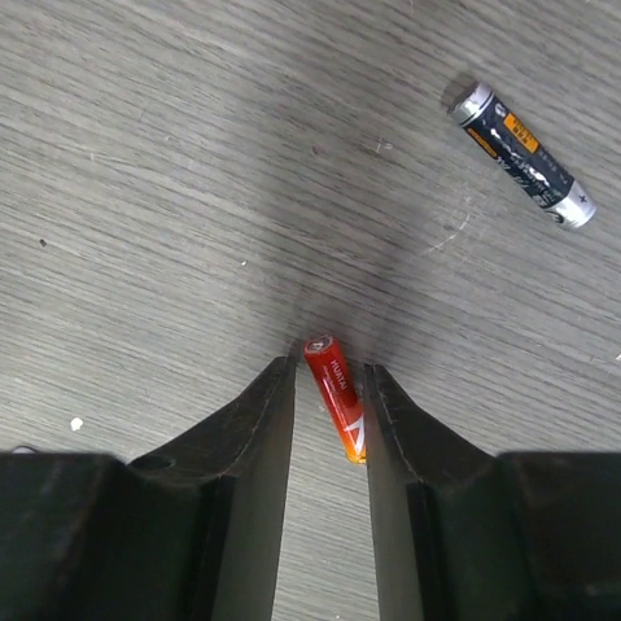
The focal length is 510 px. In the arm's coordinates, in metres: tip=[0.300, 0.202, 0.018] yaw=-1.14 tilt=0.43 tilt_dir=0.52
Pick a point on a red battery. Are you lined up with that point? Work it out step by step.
Red battery: pixel (324, 355)
Going straight down, the gripper lands at: (326, 370)
Gap right in the picture ~ 0.001 m
Gap up in the picture ~ 0.009 m
Picture right, in the arm's axes = (cos(yaw), sin(yaw)) = (cos(-1.14), sin(-1.14)) = (0.418, -0.909)
Picture up, in the arm's axes = (-sin(yaw), cos(yaw)) = (0.909, 0.418)
Move = gap right * picture right + gap up * picture up = 0.001 * (0.418, -0.909) + 0.009 * (0.909, 0.418) = (0.009, 0.003) m
Target = tip + move = (0.300, 0.202) + (0.009, 0.003) = (0.309, 0.205) m
Distance to move = sqrt(0.009**2 + 0.003**2) = 0.009 m
Lined up (within 0.02 m)? 0.009 < 0.02, so yes
